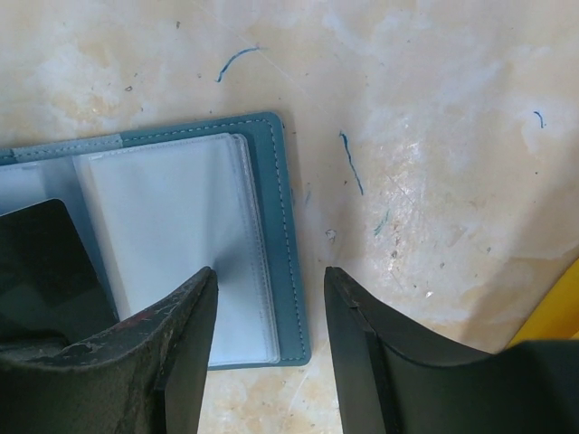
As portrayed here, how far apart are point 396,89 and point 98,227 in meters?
0.12

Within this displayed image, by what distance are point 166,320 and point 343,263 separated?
0.08 meters

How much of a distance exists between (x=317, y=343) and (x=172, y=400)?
0.306 ft

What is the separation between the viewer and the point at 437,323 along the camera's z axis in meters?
0.16

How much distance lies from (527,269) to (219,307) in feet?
0.41

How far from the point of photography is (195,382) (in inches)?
4.30

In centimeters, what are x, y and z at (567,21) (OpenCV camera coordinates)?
(9.1, -6.4, 12.8)

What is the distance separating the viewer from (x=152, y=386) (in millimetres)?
71

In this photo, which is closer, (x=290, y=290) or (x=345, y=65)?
(x=345, y=65)

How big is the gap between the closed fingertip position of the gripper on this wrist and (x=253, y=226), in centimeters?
1.9

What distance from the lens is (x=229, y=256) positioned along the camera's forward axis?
155 millimetres

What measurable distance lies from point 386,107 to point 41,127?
12.9 centimetres

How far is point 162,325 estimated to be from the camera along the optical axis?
8.7cm

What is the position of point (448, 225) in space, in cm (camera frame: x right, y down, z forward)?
(6.0, 0.3, 14.9)

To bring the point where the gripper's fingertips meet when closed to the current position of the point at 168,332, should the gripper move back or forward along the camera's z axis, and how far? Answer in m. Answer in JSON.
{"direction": "back", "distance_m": 0.064}

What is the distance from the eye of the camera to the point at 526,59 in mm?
132

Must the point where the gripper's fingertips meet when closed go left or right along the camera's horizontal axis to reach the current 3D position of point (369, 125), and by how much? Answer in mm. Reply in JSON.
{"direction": "right", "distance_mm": 35}

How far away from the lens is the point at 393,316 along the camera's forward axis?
9.5 cm

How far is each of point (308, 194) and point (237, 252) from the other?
3.6 centimetres

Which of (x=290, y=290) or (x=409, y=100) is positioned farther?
(x=290, y=290)

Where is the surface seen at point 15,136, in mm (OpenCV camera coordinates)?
(-106, -31, 148)

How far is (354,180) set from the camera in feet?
0.48

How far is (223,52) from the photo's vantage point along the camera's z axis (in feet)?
0.45

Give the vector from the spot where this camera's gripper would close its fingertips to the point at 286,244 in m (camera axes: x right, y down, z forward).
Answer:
(0.005, -0.011, 0.004)
